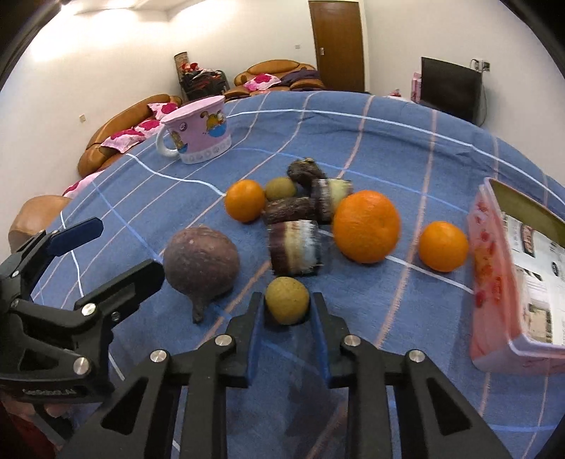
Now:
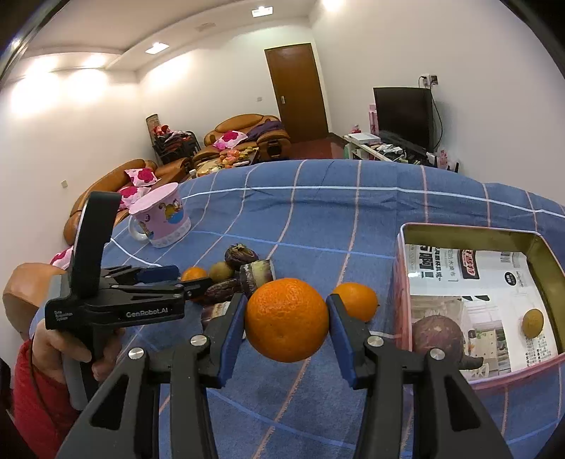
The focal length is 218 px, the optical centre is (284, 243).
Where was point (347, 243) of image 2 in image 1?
[421, 185]
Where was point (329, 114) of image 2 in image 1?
[368, 74]
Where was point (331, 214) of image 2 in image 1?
[404, 152]
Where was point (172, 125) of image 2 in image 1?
[201, 64]
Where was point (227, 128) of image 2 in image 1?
[260, 70]
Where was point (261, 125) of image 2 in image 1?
[297, 72]
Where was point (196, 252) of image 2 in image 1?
[241, 168]
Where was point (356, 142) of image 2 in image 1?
hidden
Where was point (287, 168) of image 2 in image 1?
[355, 98]
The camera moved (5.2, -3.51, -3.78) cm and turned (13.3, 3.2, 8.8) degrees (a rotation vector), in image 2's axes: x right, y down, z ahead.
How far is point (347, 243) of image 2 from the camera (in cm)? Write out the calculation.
In image 1: (421, 185)
Lens distortion: too large to triangulate
Estimated depth ≈ 24.5 cm
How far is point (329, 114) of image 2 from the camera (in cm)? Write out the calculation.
In image 1: (368, 74)
Lens distortion: too large to triangulate
Estimated depth ≈ 367.1 cm
